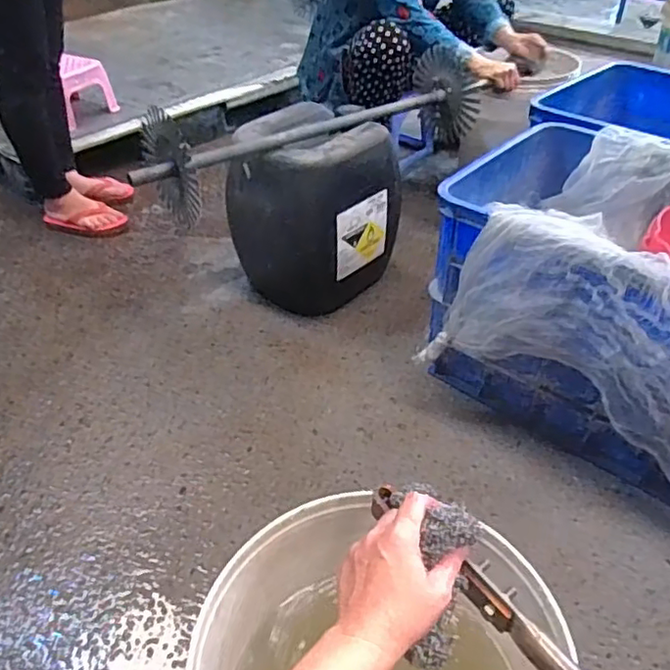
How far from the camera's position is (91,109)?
2.194m

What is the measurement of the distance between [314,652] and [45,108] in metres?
1.705

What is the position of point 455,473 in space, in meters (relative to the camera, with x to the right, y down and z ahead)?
(0.207, 0.237, 1.060)

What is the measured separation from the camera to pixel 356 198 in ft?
4.194

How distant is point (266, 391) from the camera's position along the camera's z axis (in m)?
1.234

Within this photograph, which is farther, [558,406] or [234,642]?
[558,406]

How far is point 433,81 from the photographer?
1.455 meters

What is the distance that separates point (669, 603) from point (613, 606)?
79 mm

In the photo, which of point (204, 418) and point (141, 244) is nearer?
point (204, 418)

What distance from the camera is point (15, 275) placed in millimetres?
1645

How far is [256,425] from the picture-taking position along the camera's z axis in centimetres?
115.9

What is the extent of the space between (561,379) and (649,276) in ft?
0.916

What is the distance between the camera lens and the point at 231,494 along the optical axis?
104.8cm

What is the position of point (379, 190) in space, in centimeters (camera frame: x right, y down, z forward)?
(9.6, -31.1, 133.3)

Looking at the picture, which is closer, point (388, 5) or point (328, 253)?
point (328, 253)

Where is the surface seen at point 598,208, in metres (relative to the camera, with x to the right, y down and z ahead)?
(0.492, -0.236, 1.153)

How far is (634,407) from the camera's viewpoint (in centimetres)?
91.8

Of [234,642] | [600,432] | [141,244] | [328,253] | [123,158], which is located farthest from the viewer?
[123,158]

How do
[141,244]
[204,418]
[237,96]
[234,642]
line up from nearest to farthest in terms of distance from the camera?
[234,642] < [204,418] < [141,244] < [237,96]

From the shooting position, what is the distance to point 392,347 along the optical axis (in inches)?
52.34

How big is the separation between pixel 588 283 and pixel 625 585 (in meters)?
0.443

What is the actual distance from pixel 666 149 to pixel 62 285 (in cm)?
140.1

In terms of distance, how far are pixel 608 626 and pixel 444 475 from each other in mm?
322
